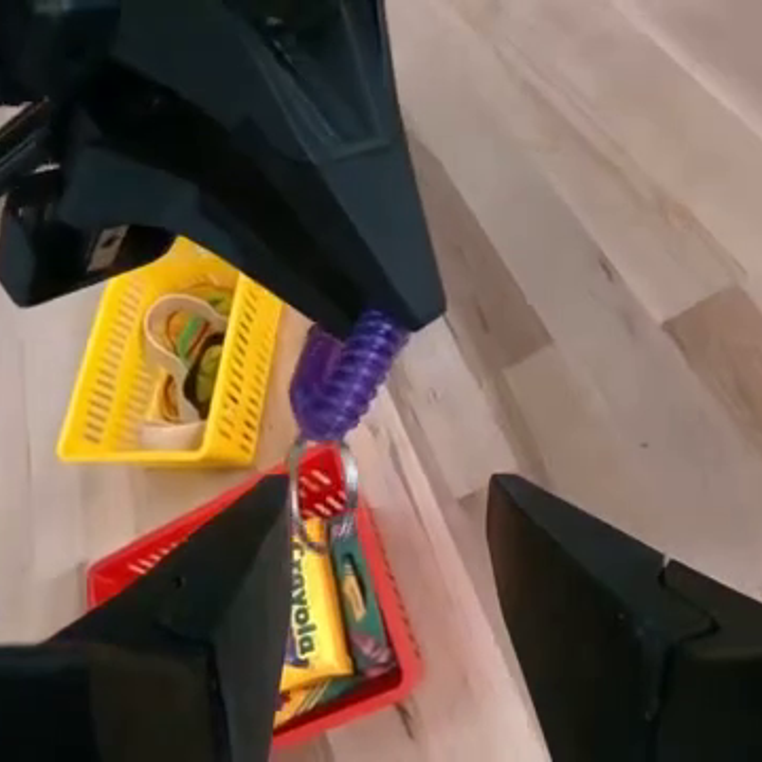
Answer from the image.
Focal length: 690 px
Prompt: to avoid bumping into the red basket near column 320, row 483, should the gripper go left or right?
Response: right

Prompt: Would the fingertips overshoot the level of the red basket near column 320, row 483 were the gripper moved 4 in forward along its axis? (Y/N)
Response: N.

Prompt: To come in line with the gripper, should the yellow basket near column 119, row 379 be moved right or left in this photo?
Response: right

